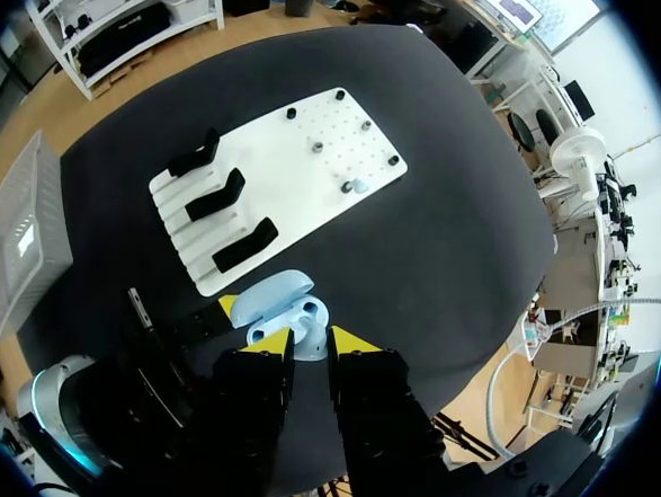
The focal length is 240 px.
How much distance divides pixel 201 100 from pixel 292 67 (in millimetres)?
148

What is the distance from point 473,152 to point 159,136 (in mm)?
500

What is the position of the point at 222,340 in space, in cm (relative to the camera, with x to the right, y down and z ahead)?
(-11.5, 10.0, 22.4)

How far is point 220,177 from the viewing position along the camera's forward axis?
9.42 inches

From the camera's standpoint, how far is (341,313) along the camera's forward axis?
260mm

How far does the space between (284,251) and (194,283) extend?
0.11 meters

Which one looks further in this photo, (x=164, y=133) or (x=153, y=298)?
(x=164, y=133)

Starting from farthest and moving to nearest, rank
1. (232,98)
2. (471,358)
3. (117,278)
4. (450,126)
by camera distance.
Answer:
(450,126) → (471,358) → (232,98) → (117,278)

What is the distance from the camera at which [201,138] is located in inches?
9.61

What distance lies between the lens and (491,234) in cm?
33.3

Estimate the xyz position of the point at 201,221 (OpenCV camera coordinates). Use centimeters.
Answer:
(-13.9, -2.9, 22.9)

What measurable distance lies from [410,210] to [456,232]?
0.280 feet

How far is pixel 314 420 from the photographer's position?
235 millimetres

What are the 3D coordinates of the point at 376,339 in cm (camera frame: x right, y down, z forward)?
(5.5, 10.8, 26.5)

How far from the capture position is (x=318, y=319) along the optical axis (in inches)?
5.06

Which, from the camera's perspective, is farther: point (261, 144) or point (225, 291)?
point (261, 144)

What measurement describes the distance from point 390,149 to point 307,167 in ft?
0.39

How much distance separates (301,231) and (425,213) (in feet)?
0.55

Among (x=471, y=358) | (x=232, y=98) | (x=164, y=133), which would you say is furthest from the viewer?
(x=471, y=358)

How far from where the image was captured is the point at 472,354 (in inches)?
11.78

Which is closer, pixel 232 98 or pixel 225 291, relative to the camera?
pixel 225 291

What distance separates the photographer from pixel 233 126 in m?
0.26

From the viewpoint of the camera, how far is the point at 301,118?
271 millimetres
